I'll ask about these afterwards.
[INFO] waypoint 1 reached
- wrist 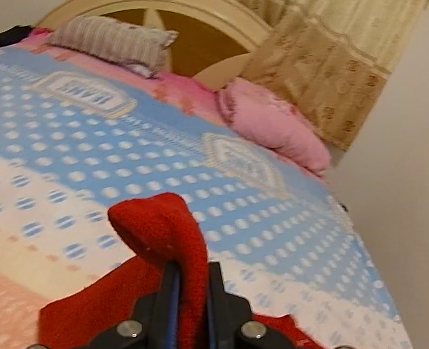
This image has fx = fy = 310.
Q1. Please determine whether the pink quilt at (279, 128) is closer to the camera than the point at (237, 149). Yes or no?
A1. no

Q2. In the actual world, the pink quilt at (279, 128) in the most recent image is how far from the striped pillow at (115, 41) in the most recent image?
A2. 0.86 m

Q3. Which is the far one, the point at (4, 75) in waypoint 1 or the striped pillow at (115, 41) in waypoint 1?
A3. the striped pillow at (115, 41) in waypoint 1

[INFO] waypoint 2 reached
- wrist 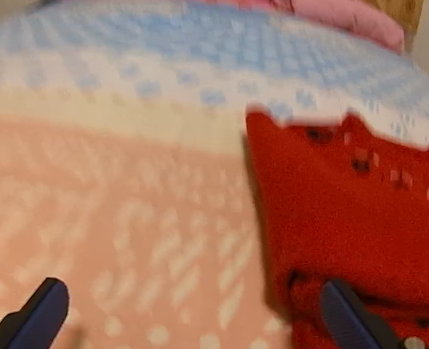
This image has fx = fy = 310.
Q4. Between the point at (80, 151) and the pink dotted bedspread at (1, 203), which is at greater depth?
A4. the point at (80, 151)

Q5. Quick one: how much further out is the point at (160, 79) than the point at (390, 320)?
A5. 0.21 m

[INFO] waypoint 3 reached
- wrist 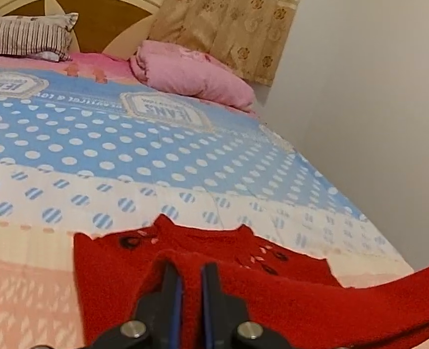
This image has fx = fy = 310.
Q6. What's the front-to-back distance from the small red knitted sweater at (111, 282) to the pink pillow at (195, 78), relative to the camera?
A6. 0.97 m

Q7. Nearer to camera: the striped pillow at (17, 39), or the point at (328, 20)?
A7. the striped pillow at (17, 39)

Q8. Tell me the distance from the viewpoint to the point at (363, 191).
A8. 1.75 m

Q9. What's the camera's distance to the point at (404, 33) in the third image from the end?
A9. 1.50 m

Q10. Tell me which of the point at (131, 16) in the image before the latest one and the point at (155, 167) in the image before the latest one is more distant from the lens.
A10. the point at (131, 16) in the image before the latest one

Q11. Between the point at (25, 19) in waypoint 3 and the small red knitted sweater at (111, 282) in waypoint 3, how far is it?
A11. 1.47 m

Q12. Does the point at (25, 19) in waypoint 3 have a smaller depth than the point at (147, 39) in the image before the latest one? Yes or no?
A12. no

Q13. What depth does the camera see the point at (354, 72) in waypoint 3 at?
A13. 1.84 m

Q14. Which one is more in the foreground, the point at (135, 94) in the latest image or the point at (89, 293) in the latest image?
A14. the point at (89, 293) in the latest image

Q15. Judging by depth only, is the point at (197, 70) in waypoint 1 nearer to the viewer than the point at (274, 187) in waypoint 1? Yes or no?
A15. no

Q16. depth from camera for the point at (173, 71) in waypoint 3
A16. 1.24 m

